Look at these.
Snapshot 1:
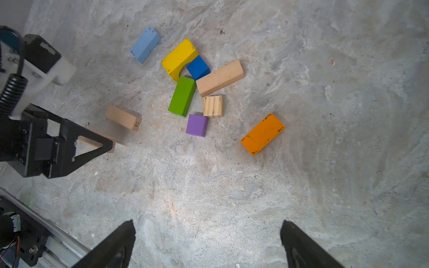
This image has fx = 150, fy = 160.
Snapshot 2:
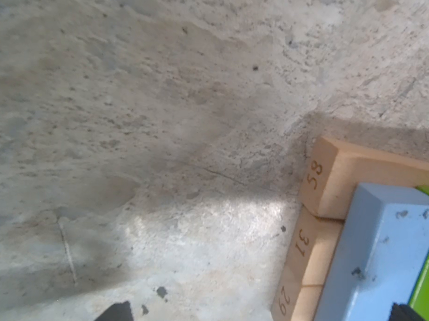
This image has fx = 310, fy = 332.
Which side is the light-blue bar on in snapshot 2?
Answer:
right
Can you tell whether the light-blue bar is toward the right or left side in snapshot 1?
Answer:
left
